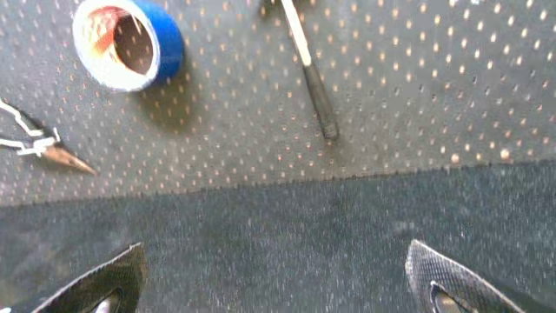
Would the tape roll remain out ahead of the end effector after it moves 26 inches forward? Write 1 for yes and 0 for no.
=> 0
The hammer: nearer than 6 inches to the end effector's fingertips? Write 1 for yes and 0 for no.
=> 0
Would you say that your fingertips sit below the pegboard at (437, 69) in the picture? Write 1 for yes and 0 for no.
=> 1.
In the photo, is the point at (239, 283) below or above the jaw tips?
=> Below.
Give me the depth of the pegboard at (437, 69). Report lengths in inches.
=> Approximately 11.4 inches.
